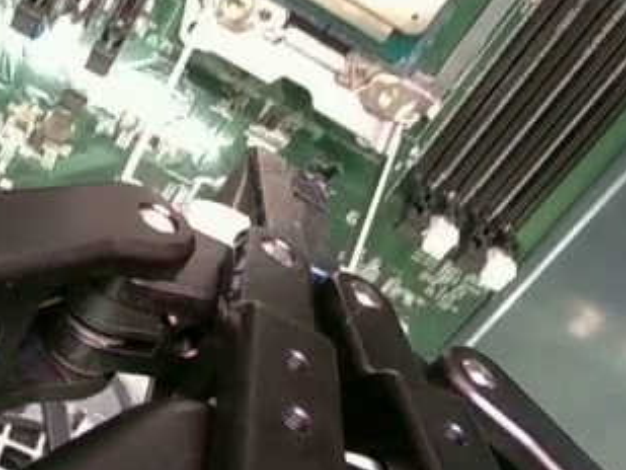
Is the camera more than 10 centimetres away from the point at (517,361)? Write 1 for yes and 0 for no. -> 1
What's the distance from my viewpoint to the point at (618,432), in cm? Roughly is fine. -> 19 centimetres
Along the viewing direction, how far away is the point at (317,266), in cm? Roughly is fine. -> 14 centimetres
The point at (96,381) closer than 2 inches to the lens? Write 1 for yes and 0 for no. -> 0
